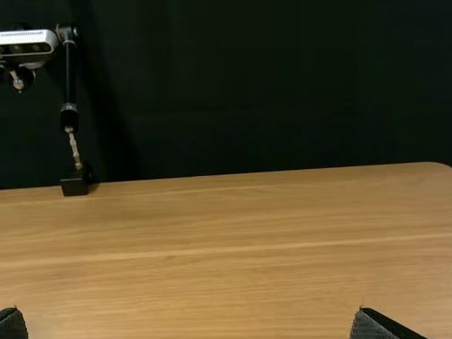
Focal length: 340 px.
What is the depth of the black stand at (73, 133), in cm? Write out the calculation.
Physical span ≈ 33.4 cm
Edge pixels: (71, 27), (75, 195)
Apparent span = √((75 - 71)² + (195 - 27)²) = 168 px
Distance from the camera = focal length × physical span / apparent span = 340 × 33.4 / 168 = 67.6 cm
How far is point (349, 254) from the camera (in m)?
0.43
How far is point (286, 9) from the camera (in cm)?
62.8
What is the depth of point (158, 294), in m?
0.40
